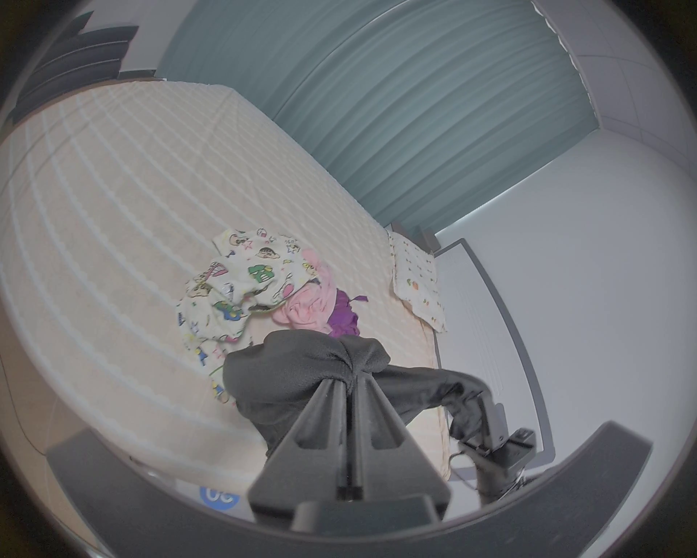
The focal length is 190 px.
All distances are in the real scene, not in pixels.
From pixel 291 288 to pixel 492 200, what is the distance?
72.27 inches

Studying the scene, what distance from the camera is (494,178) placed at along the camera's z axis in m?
1.240

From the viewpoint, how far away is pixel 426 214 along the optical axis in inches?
62.91

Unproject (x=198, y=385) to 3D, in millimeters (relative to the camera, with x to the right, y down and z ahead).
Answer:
(-242, 173, 231)

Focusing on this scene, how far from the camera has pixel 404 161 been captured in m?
1.303

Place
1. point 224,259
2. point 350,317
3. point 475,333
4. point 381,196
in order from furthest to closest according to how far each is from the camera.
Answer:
point 381,196, point 475,333, point 350,317, point 224,259

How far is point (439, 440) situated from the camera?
597mm

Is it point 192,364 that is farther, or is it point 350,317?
point 350,317

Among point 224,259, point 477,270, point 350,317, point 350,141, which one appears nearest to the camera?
point 224,259

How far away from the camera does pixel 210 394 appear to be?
0.238 metres

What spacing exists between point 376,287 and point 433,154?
1.213m

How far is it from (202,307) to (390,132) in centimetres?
156.0

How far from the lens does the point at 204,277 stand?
287mm

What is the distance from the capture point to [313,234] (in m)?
0.675

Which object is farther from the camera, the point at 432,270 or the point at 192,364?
the point at 432,270

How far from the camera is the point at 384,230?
135.5cm

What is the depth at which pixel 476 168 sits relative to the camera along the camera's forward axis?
1.224 meters

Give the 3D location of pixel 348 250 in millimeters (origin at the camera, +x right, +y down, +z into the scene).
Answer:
(4, -121, 807)

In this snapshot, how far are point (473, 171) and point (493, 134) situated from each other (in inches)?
13.83

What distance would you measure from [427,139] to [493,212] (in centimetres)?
78.6

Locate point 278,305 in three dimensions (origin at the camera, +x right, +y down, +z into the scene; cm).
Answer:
(-13.4, 5.3, 35.6)

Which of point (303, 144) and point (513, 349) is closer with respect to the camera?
point (513, 349)

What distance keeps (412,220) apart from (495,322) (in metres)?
1.159
